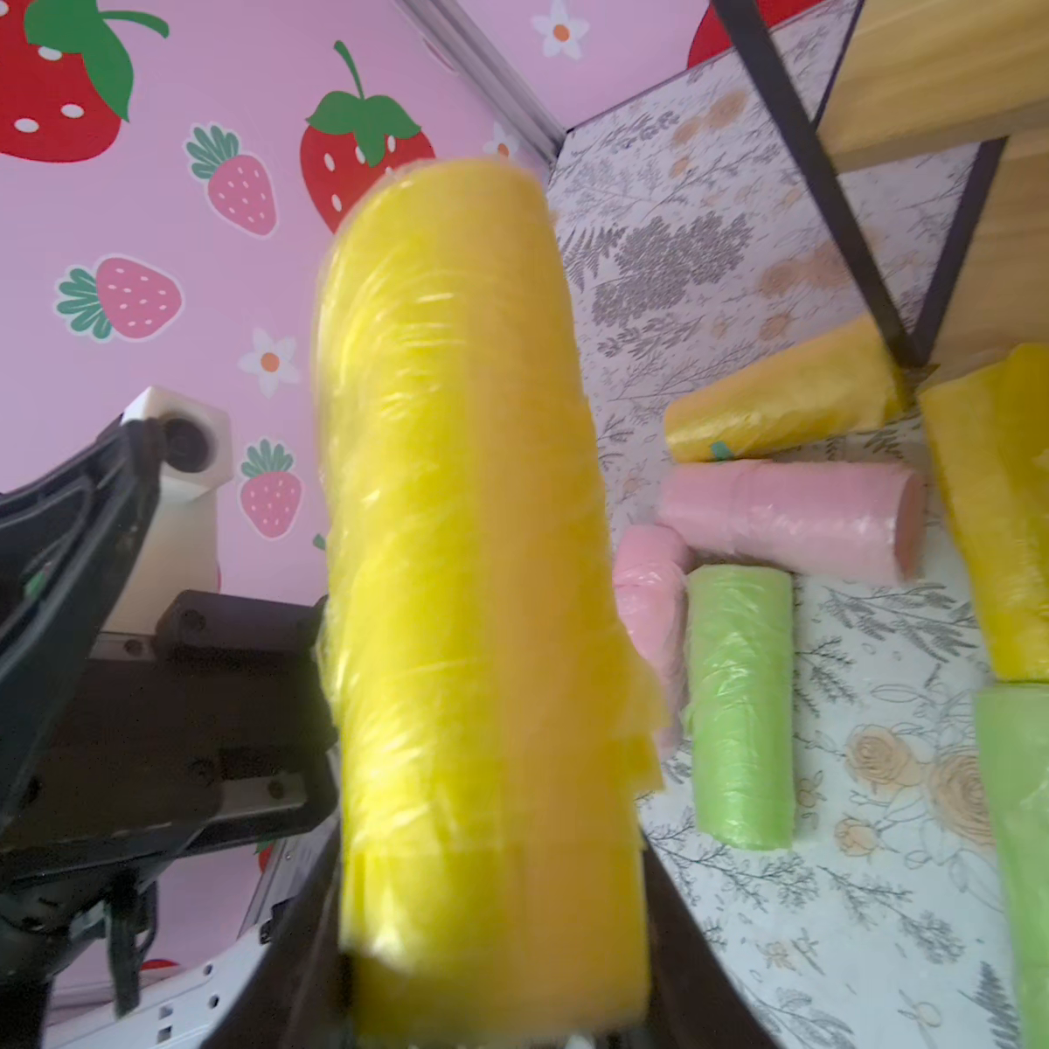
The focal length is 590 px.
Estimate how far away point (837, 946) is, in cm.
28.6
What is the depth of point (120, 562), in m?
0.106
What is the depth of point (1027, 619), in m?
0.240
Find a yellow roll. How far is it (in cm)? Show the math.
Location: (779, 399)
Endpoints: (763, 358), (800, 445)
Size in pixels = sqrt((800 - 763)^2 + (445 - 358)^2) = 95 px
Real size ≈ 5.5 cm
Distance from the camera = focal length * real size / size in pixels = 590 * 5.5 / 95 = 34.2 cm
